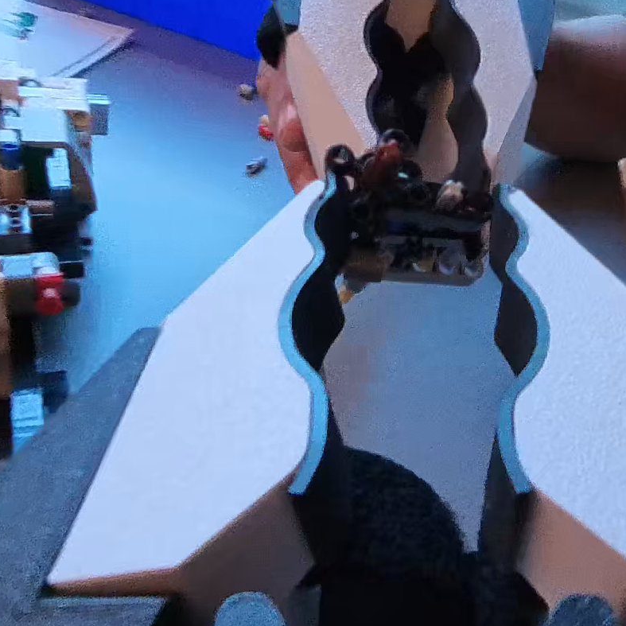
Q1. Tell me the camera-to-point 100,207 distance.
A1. Close to 12.8 inches.

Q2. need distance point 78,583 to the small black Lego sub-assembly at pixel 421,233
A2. My estimate is 3.6 inches.

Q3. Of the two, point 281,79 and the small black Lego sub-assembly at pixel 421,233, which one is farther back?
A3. Point 281,79 lies farther out.

